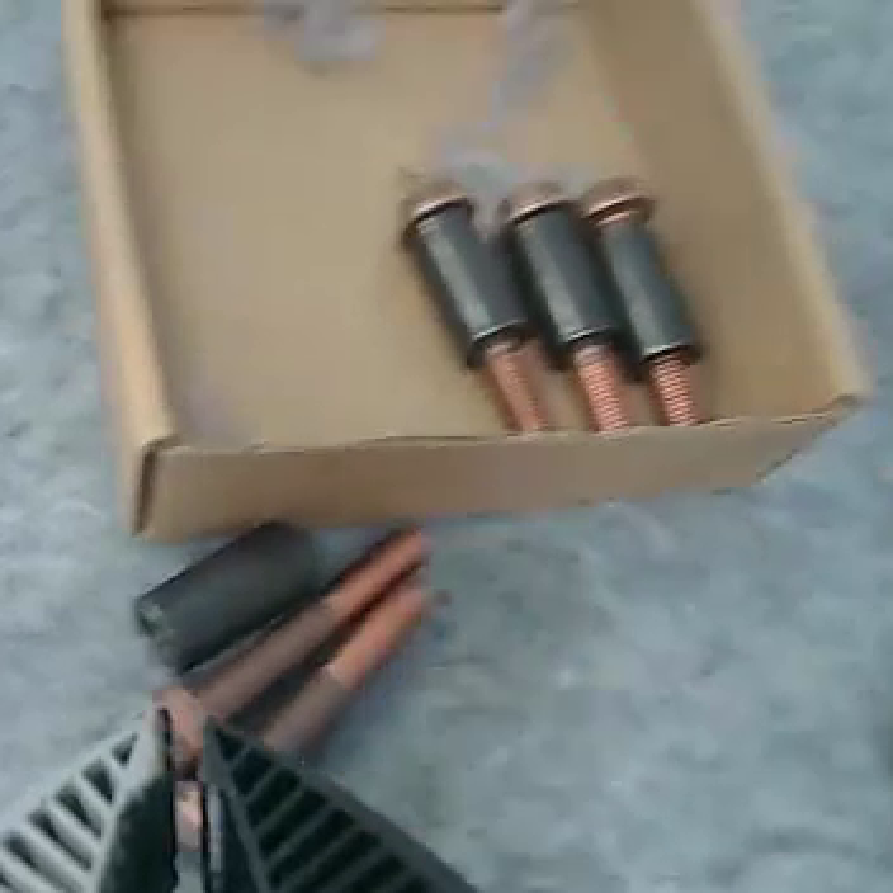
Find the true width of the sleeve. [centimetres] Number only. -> 1.8
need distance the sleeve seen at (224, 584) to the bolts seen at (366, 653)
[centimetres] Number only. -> 3.1
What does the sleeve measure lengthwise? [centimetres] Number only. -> 4.0
